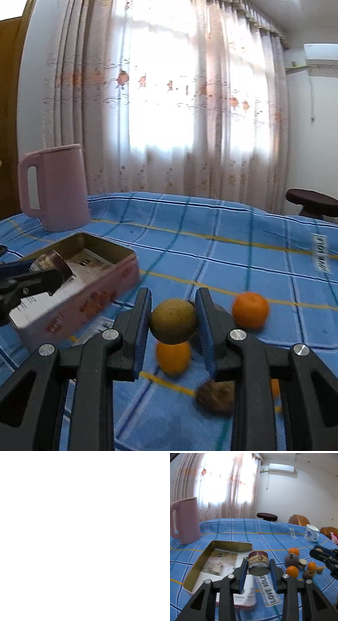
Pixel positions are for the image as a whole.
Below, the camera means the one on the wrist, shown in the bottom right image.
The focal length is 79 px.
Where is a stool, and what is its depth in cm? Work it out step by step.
Location: (267, 516)
Endpoints: (256, 514), (277, 519)
Size in pixels = √((277 − 256)² + (519 − 514)²) = 22 px
Actual size ≈ 58.8 cm
Depth = focal length × actual size ÷ size in pixels = 79 × 58.8 ÷ 22 = 211.1 cm
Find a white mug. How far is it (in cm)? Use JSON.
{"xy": [311, 532], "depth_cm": 44.0}
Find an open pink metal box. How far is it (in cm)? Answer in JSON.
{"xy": [196, 566], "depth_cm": 14.7}
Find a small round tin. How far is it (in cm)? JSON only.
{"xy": [258, 565], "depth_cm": 10.3}
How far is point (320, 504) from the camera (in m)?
1.836
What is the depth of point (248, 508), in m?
2.105
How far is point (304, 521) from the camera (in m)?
1.315
